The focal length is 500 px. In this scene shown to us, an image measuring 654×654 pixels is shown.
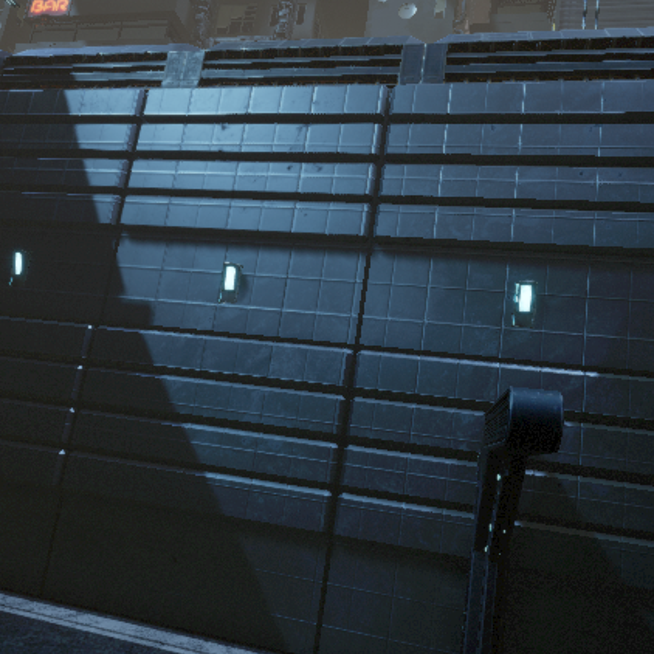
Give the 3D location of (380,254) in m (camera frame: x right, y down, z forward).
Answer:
(1.15, -1.47, 10.54)

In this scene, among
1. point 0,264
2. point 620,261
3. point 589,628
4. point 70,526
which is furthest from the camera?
point 0,264

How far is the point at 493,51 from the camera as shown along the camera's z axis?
11.6 meters

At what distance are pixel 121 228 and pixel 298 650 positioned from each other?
9838 mm

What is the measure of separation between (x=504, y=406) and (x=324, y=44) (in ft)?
34.7

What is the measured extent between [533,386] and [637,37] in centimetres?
788

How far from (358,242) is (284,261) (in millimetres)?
1667

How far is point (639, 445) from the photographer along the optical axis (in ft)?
27.2

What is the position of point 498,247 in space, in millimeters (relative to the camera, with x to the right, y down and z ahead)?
(3418, -1546, 9890)

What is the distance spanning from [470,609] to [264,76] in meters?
12.4

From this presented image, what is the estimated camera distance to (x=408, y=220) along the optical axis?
10365 millimetres

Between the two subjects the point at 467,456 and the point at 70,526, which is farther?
the point at 70,526

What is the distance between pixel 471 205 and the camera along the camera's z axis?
10327 mm

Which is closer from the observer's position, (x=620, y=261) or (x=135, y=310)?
(x=620, y=261)

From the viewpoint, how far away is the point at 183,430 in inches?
403

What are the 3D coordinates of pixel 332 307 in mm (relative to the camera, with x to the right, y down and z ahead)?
(136, -366, 10462)

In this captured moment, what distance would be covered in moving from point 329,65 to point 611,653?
13.6 meters

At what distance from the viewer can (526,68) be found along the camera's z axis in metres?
11.2

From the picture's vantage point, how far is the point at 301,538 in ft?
30.6

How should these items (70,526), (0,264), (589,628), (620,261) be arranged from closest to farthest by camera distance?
(589,628), (620,261), (70,526), (0,264)

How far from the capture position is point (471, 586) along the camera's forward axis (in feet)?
26.3

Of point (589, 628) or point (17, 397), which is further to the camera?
point (17, 397)

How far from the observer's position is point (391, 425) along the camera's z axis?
30.6 feet
